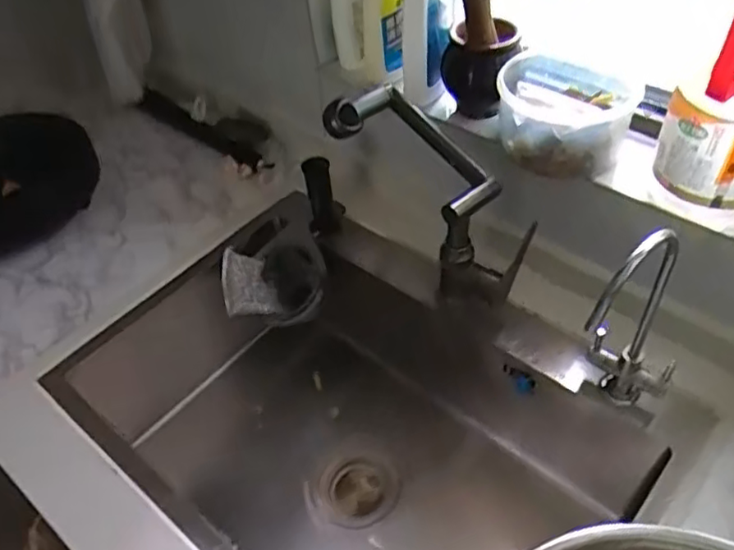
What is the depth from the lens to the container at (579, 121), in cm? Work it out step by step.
Opposite edges: (496, 87), (645, 88)
True size across the line of sight ≈ 16.2 cm
Size in pixels = √((645 - 496)² + (88 - 87)²) = 149 px
Focal length ≈ 640 px
Depth = focal length × true size / size in pixels = 640 × 16.2 / 149 = 69.6 cm
